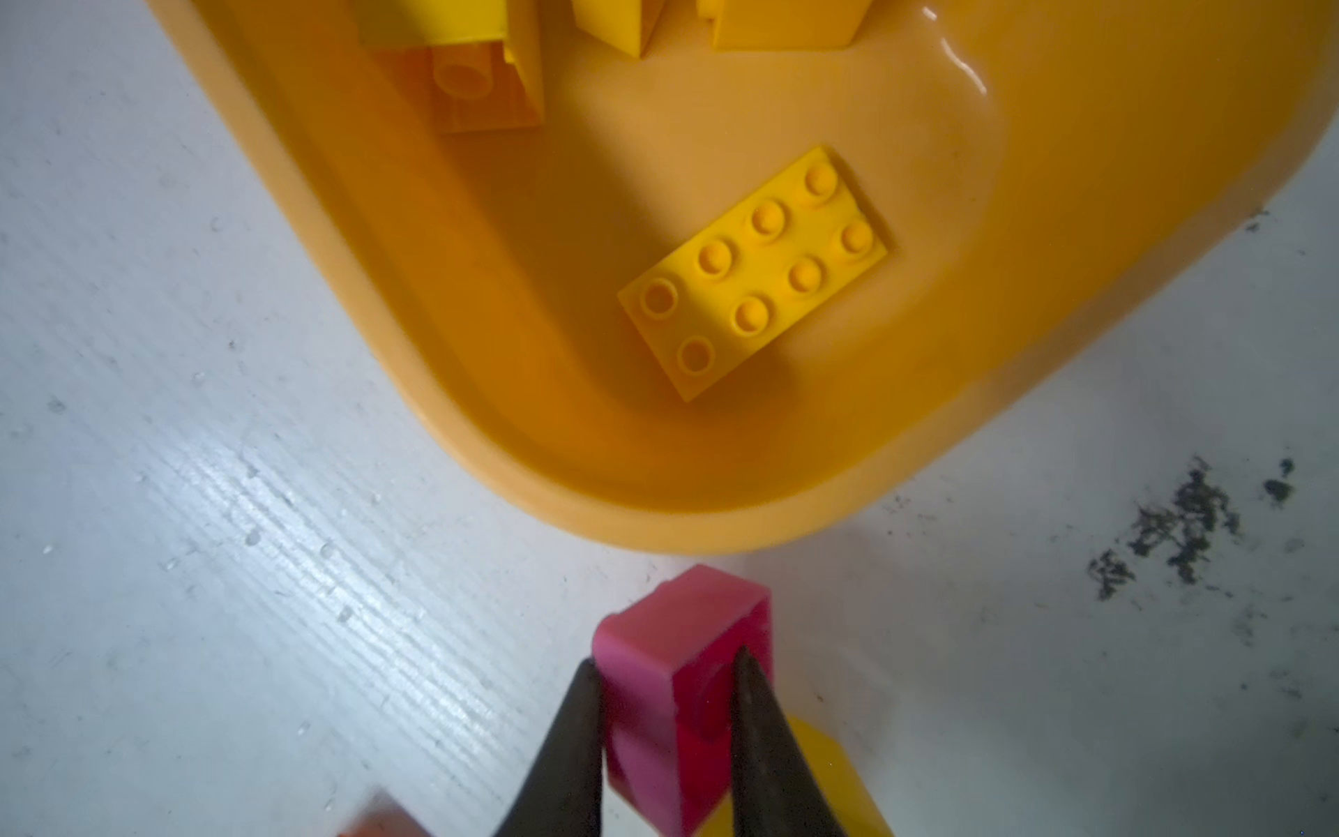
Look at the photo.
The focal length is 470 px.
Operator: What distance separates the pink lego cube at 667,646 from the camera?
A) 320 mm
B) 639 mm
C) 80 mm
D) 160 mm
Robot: C
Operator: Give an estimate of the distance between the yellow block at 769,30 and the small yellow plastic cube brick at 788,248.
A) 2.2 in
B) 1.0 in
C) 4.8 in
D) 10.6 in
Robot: A
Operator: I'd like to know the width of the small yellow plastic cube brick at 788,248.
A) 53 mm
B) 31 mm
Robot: B
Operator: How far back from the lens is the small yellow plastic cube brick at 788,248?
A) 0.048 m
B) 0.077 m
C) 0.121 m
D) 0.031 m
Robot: C
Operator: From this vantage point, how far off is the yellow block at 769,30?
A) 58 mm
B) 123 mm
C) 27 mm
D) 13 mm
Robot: B
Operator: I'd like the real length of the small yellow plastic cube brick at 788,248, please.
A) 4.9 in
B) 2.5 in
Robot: B
